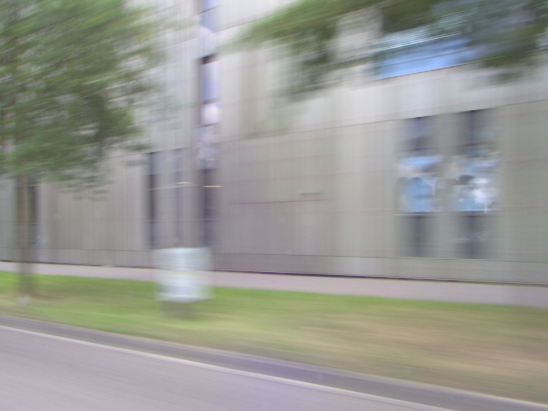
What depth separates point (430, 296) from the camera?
960 cm

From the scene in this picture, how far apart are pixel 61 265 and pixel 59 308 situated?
38.7 feet

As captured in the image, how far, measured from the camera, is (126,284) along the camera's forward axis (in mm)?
11876

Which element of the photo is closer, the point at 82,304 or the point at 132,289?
the point at 82,304

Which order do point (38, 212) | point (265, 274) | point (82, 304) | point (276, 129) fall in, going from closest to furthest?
point (276, 129) < point (82, 304) < point (265, 274) < point (38, 212)

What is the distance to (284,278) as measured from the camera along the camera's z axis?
42.6ft

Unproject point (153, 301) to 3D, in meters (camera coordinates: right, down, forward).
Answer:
(-2.60, 1.99, 9.21)

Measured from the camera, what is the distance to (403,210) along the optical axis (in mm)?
12376

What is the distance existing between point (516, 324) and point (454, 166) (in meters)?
5.57

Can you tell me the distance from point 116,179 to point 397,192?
1123 cm

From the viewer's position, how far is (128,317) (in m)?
7.46

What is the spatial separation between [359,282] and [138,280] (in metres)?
6.22

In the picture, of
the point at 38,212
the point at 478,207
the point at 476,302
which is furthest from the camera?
the point at 38,212

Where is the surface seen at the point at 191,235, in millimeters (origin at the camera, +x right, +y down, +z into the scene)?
(-3048, 1037, 15904)

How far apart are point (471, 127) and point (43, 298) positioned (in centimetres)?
1112

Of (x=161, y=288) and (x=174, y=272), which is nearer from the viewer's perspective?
(x=174, y=272)

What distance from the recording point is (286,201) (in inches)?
555

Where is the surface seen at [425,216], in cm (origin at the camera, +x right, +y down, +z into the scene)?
(405, 29, 1213)

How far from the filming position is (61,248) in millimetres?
19382

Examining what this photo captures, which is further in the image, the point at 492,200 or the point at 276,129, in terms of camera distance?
the point at 492,200

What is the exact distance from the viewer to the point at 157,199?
17.4 metres

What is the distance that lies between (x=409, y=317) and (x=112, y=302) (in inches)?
240

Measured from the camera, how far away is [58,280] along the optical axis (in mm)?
12805
